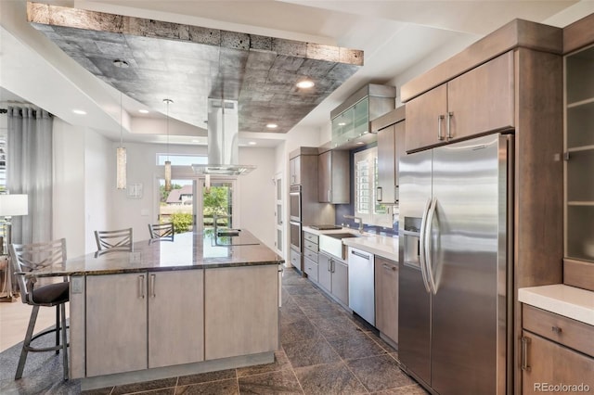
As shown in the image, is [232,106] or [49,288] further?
[232,106]

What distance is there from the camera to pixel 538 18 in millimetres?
2072

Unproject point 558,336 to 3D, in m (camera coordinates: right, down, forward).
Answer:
(1.26, 0.67, 1.48)

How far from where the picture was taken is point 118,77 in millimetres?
2900

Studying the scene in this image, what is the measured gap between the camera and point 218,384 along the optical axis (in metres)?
2.35

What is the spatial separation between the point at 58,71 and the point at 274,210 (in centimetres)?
511

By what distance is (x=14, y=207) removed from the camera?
400cm

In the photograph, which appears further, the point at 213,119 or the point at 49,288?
the point at 213,119

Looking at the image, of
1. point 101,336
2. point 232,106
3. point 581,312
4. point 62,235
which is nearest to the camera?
point 581,312

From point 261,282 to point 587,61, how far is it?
101 inches

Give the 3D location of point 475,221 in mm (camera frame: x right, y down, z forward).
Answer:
(1034, 137, 1781)

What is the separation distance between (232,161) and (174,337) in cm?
211

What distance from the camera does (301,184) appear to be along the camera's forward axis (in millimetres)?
5430

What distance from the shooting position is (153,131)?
591 centimetres

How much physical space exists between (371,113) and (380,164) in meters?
0.66

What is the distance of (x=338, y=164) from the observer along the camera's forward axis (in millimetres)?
5031

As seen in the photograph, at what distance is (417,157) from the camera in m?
2.26

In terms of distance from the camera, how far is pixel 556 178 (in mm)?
1723

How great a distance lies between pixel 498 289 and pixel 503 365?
1.36ft

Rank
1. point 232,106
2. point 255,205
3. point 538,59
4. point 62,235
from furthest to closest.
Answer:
point 255,205, point 62,235, point 232,106, point 538,59

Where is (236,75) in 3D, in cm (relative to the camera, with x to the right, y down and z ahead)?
(-57, -115, 289)

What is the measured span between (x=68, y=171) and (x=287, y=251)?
4.06m

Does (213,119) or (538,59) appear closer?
(538,59)
